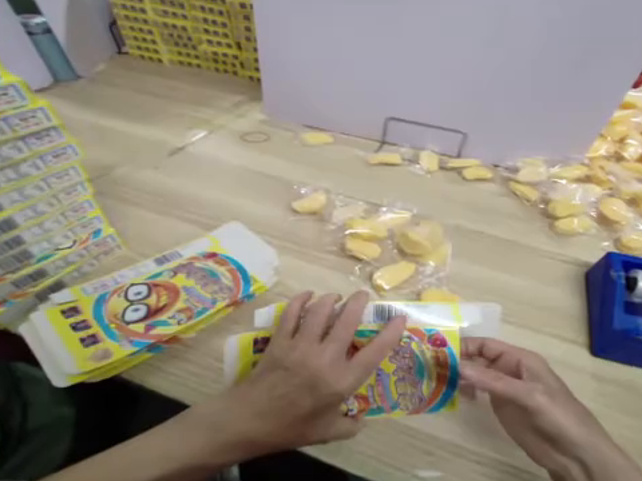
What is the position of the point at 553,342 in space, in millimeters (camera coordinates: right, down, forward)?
(261, 151, 455)

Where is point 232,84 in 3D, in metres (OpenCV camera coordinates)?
(-0.197, -0.468, 0.936)

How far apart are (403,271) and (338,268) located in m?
0.080

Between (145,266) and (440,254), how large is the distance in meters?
0.352

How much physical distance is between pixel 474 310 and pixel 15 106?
1.441 feet

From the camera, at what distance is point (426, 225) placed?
540mm

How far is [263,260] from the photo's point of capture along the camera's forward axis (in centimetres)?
52.0

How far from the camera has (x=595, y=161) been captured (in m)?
0.614

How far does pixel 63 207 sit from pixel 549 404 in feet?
1.641

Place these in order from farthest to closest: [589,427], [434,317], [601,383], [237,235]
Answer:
[237,235]
[601,383]
[434,317]
[589,427]

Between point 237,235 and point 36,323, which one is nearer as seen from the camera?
point 36,323

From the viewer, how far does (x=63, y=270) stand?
0.525 m

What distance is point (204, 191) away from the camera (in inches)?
26.17

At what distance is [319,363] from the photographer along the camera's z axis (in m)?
0.318

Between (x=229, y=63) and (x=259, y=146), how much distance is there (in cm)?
38.0

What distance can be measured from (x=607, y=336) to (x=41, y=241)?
609 mm

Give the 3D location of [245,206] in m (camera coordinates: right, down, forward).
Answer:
(-0.106, -0.069, 0.632)

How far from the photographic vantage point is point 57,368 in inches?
17.08

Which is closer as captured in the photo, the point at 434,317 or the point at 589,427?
the point at 589,427

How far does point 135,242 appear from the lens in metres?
0.595

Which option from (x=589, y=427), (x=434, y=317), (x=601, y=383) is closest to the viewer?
(x=589, y=427)

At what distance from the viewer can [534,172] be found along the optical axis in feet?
2.035

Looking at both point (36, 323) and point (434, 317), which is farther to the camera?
point (36, 323)
